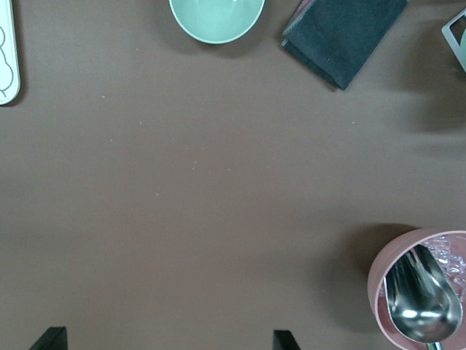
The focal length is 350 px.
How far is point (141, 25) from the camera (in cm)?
49.0
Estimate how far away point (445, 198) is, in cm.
55.1
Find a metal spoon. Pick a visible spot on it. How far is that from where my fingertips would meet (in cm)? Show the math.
Where the fingertips would meet: pixel (173, 337), depth ≈ 16.4 cm
Metal spoon: pixel (424, 308), depth ≈ 52.0 cm
Ahead = object depth − fingertip depth = 52.0 − 16.4 = 35.6 cm
Right of the fingertips ≈ 35.5 cm
Down from the fingertips ≈ 8.7 cm
Total distance = √(ahead² + right² + down²) = √(35.6² + 35.5² + 8.7²) = 51.0 cm
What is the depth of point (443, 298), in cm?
51.2
